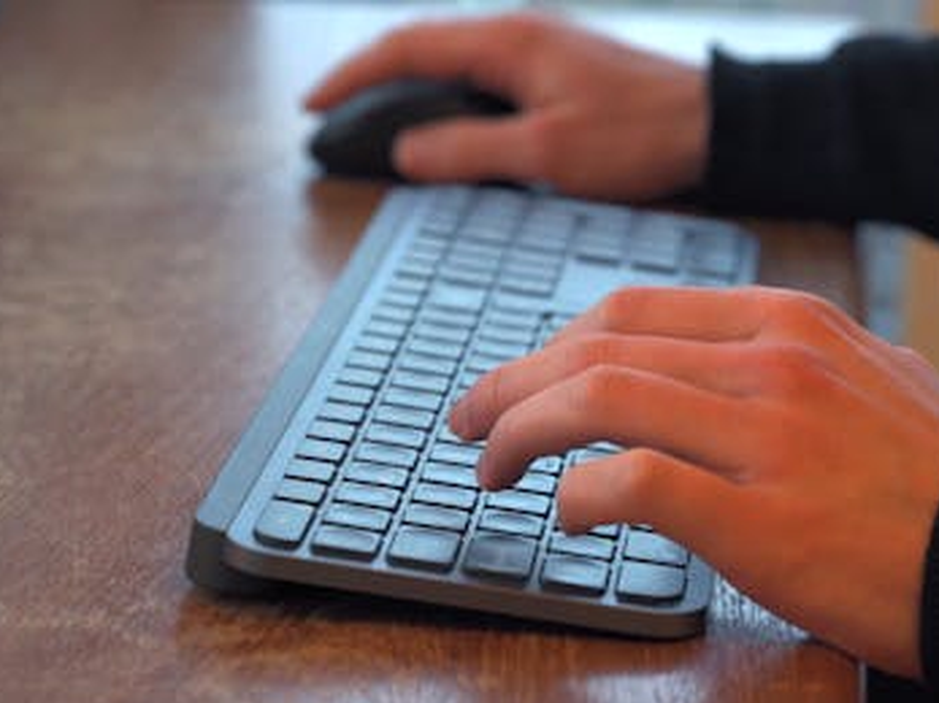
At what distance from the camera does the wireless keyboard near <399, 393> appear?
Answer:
979 mm.
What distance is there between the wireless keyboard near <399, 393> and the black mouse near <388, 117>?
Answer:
299 mm.
